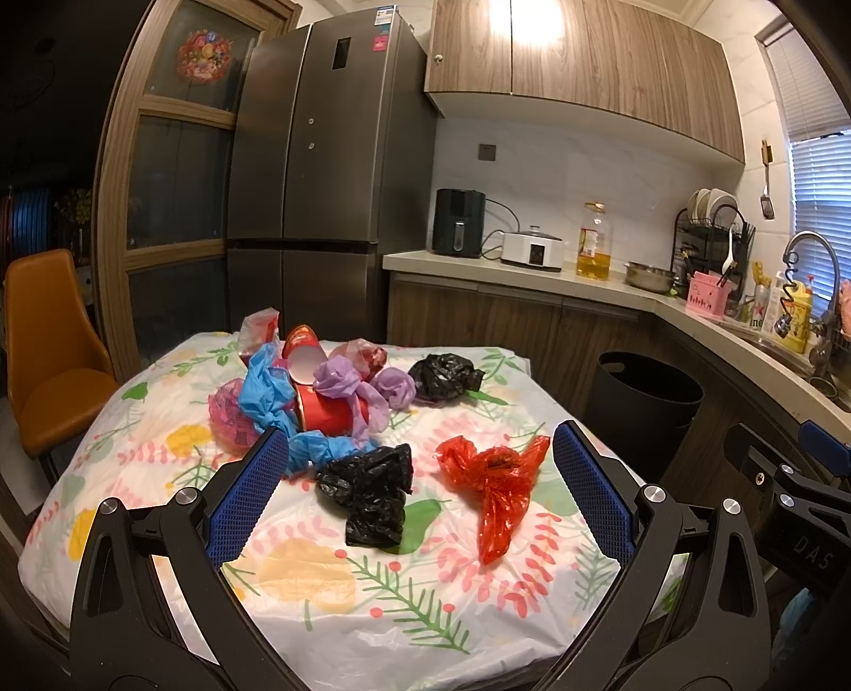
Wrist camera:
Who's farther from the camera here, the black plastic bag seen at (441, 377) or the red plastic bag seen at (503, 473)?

black plastic bag

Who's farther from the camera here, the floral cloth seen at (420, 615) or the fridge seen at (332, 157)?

fridge

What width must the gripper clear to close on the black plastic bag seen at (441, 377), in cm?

9.1

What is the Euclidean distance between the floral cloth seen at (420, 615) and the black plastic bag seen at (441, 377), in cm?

31.6

